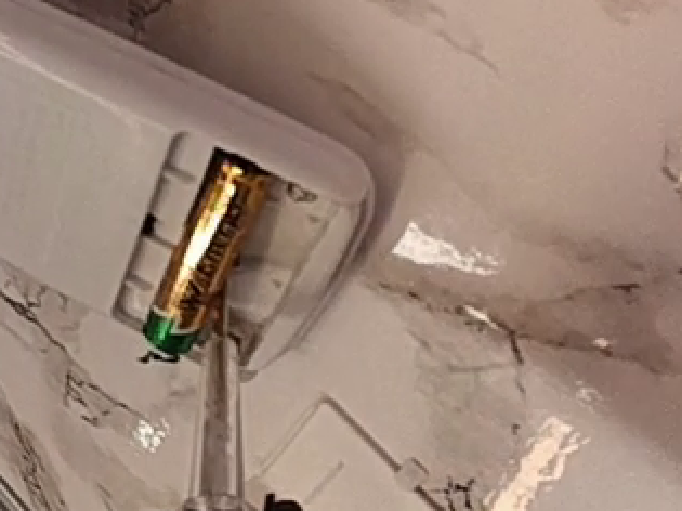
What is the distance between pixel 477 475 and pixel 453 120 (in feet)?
0.214

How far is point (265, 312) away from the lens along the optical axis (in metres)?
0.137

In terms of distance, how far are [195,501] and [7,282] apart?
144mm

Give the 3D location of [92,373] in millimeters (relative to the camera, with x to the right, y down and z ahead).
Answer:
(-68, 34, 197)

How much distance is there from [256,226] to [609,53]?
64mm

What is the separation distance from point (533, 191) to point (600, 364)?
0.100 ft

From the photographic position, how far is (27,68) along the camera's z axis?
0.362 feet

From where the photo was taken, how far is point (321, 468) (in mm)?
156

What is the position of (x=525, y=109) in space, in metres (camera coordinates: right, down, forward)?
(0.029, -0.022, 0.114)

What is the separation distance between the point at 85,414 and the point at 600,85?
0.165 metres

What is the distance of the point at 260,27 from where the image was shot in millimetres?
137

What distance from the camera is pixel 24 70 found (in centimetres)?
11.1

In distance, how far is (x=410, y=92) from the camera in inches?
4.89

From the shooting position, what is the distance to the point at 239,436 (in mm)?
109

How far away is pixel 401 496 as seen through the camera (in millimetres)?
147

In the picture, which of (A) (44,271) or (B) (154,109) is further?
(A) (44,271)

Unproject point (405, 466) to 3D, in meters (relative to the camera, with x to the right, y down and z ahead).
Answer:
(0.014, 0.041, 0.144)

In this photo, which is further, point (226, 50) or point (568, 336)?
point (226, 50)

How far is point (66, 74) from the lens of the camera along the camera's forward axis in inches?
4.35

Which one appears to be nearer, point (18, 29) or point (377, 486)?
point (18, 29)

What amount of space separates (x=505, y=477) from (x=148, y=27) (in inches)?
4.63
